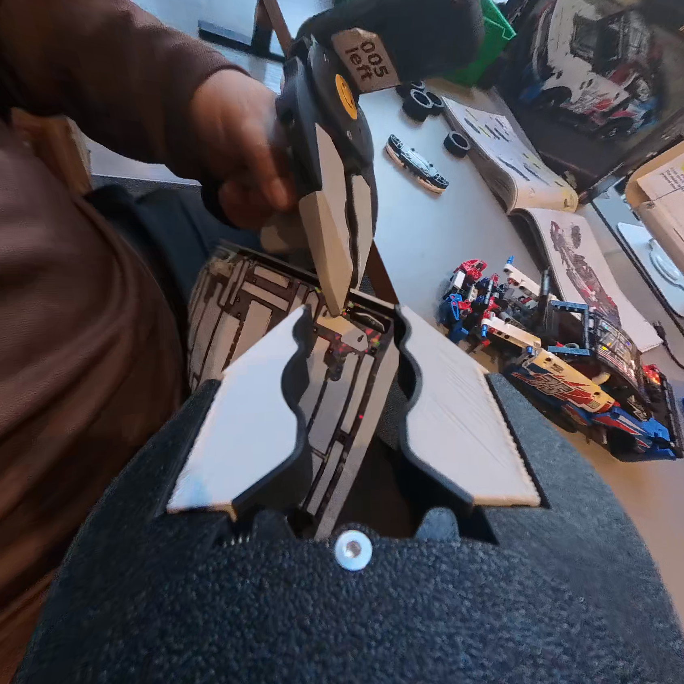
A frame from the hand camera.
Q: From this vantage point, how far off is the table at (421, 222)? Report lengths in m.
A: 0.403 meters from the camera.
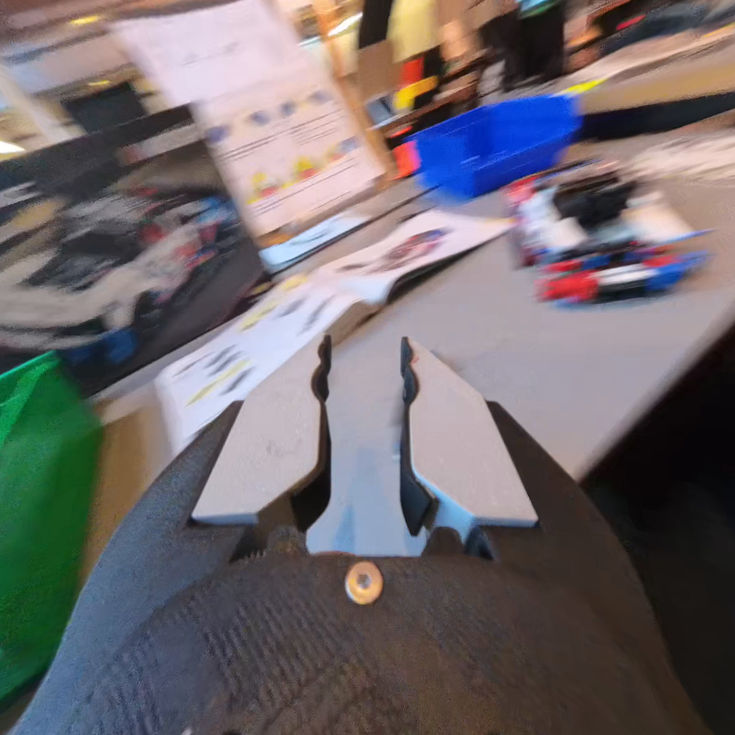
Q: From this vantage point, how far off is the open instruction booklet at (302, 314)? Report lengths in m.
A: 0.397 meters from the camera.
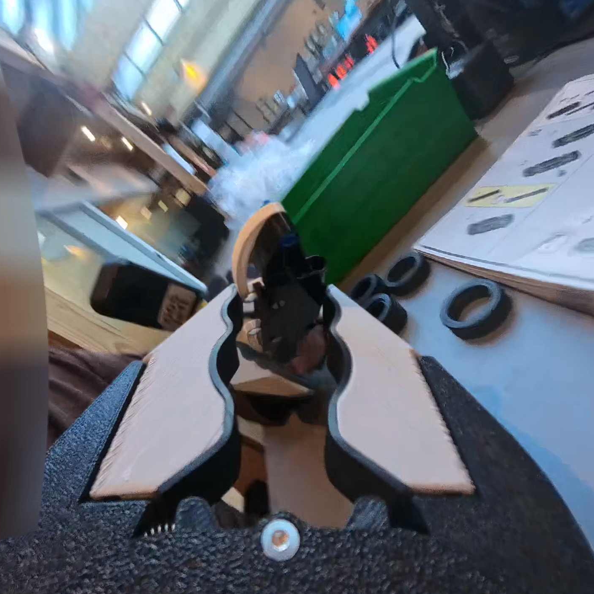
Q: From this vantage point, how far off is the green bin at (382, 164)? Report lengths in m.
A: 0.401 meters from the camera.
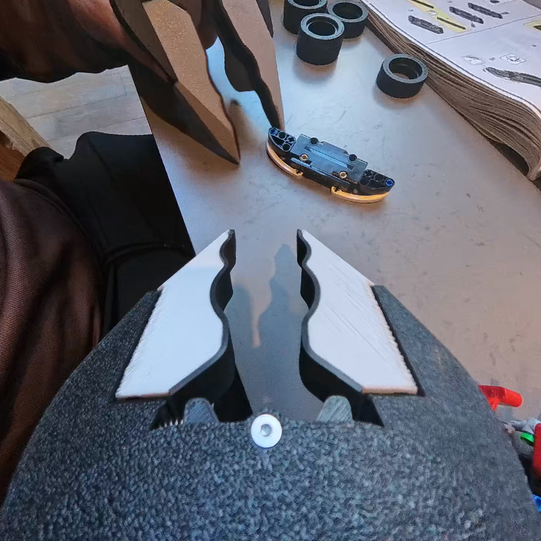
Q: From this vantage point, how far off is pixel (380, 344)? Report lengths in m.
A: 0.075 meters from the camera.
